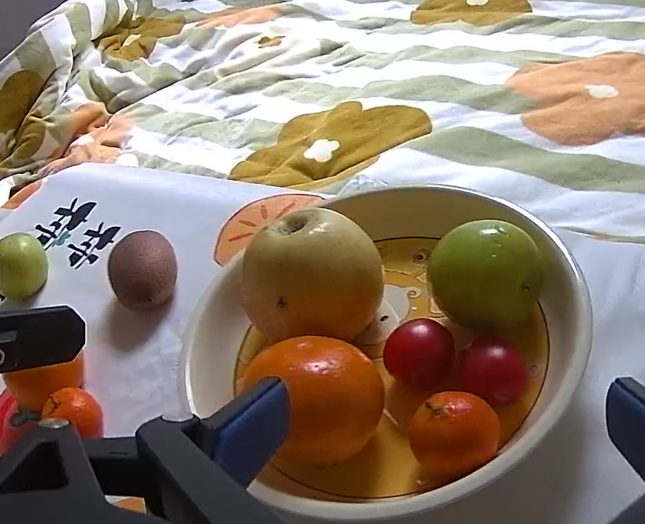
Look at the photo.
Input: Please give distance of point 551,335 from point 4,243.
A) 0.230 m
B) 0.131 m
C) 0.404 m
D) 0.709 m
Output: C) 0.404 m
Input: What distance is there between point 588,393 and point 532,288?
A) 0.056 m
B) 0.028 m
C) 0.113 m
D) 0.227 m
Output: A) 0.056 m
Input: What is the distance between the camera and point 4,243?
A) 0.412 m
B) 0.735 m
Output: A) 0.412 m
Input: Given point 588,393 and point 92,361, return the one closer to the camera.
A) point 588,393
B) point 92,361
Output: A) point 588,393
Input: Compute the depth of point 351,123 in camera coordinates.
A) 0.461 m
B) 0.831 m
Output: B) 0.831 m
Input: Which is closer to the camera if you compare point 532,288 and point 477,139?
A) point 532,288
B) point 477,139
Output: A) point 532,288
